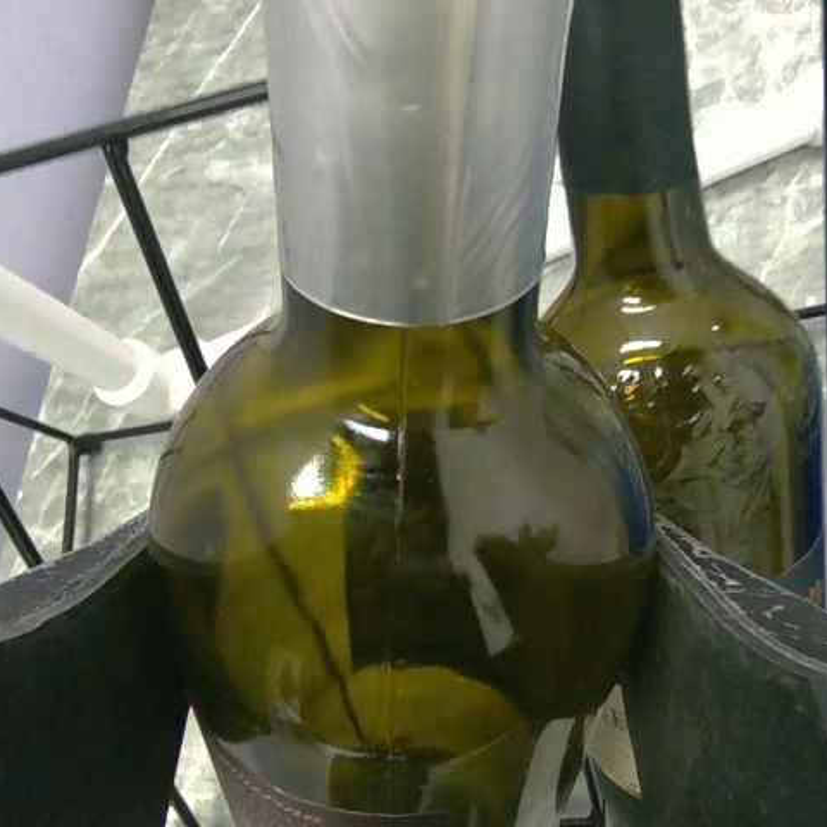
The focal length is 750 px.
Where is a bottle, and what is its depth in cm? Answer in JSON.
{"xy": [402, 507], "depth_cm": 8.3}
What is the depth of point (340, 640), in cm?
8.7
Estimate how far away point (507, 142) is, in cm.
6.8
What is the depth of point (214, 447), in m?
0.090
